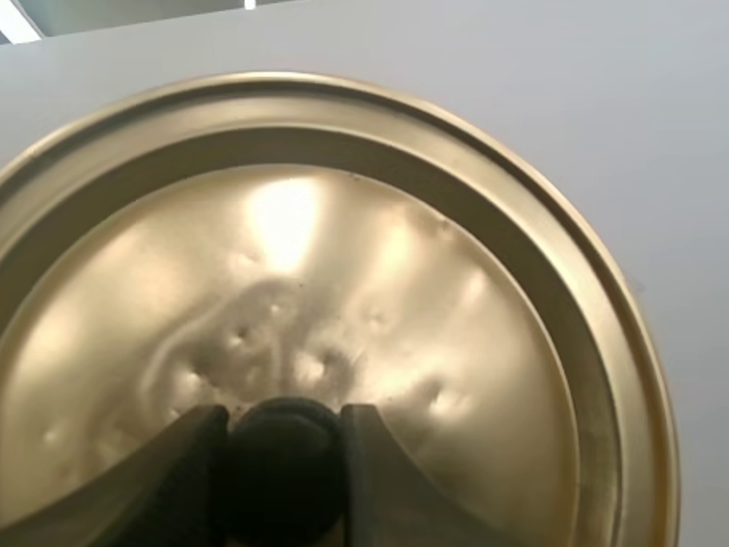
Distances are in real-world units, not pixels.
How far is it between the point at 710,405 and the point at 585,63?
264mm

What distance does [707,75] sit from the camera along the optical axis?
1.556 ft

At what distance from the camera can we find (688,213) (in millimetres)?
452

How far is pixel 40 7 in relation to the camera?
1.590 metres

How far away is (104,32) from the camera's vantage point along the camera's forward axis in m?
0.425

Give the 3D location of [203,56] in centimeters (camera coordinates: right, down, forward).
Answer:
(-11.1, -14.9, 42.5)

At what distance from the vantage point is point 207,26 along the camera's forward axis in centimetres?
43.0

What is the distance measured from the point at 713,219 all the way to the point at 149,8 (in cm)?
160.2

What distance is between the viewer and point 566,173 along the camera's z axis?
44.8 centimetres

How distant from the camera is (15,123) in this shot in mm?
403

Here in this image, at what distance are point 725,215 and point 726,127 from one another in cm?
6.9

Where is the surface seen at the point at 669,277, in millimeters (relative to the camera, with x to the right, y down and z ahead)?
(215, 3, 442)

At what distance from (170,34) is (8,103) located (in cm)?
11.6

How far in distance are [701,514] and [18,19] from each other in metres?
1.584

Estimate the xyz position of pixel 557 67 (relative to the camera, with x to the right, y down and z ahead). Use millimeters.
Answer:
(142, -152, 460)

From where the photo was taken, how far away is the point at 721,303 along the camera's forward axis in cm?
44.5

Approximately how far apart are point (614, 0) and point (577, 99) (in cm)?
8.9

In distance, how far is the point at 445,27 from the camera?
1.490ft
